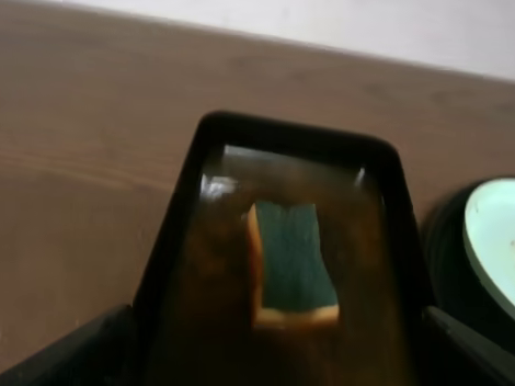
* **tool tip to the small rectangular tray at (203, 352) along axis:** 8.6 cm
* **end effector lateral offset to the small rectangular tray at (203, 352):** 4.5 cm to the left
* **the small rectangular tray at (203, 352) vertical alignment error from the gripper's centerline, hand camera:** 11.2 cm down
